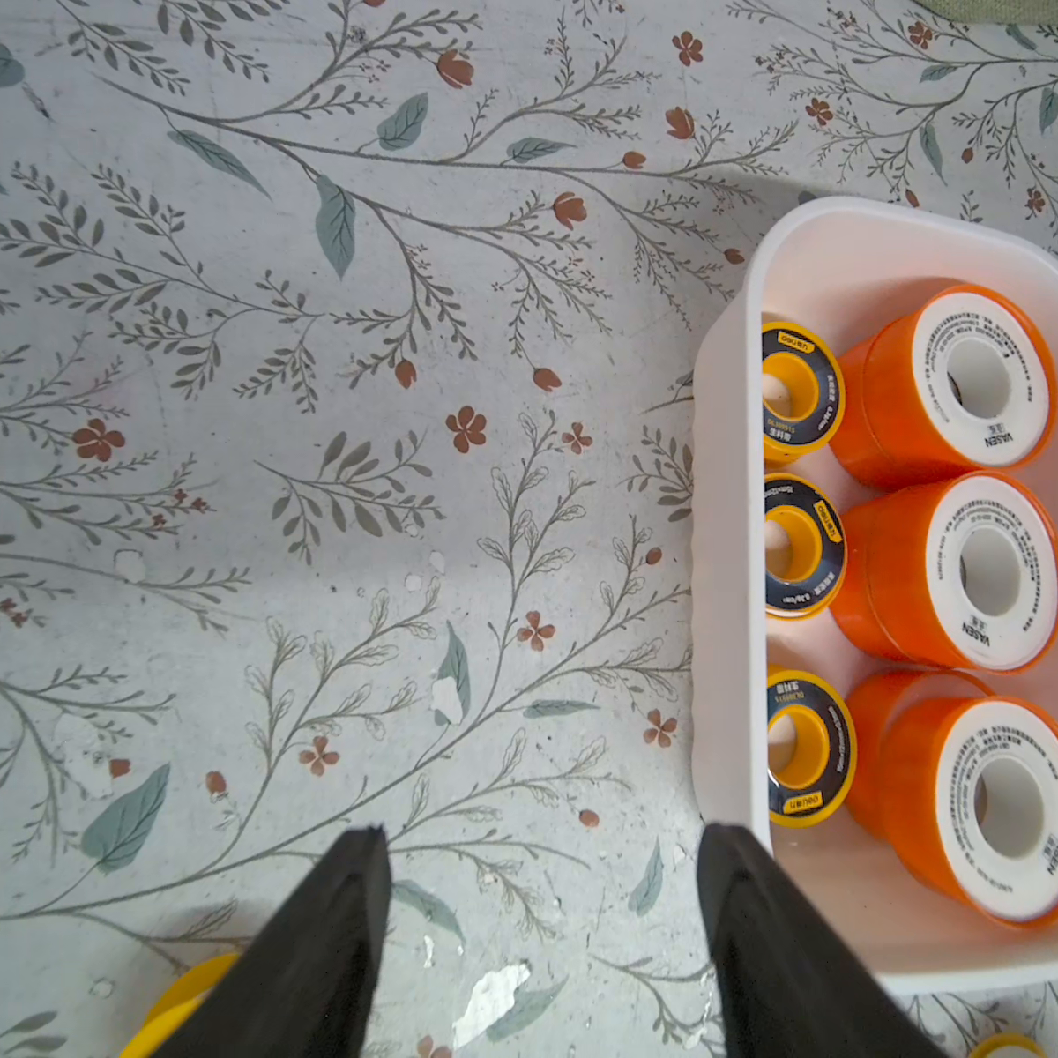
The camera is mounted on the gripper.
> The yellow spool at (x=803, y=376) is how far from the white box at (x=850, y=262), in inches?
1.7in
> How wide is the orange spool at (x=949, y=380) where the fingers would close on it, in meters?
0.081m
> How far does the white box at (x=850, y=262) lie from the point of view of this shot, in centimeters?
23.8cm
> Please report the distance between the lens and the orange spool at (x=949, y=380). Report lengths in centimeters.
24.6cm
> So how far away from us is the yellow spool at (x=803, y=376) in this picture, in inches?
9.9in
